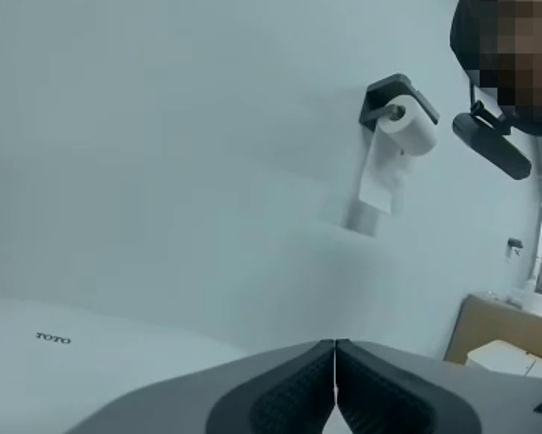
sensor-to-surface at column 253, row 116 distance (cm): 35
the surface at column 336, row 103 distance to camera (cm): 41
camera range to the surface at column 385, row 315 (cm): 51
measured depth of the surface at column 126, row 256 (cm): 30
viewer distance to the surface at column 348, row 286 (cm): 45
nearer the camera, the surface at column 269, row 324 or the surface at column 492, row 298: surface at column 269, row 324
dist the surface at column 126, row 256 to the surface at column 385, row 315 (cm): 58
